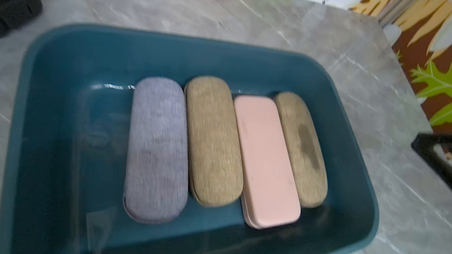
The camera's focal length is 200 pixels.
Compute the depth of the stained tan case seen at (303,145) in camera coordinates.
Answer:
28.1 centimetres
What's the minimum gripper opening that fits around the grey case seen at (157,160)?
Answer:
5.9 centimetres
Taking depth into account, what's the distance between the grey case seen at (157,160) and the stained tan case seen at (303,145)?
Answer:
19.3 centimetres
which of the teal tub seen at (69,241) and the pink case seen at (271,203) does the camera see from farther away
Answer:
the pink case
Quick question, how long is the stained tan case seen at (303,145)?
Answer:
16.1 centimetres
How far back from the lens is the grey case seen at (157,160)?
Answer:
20.7 centimetres
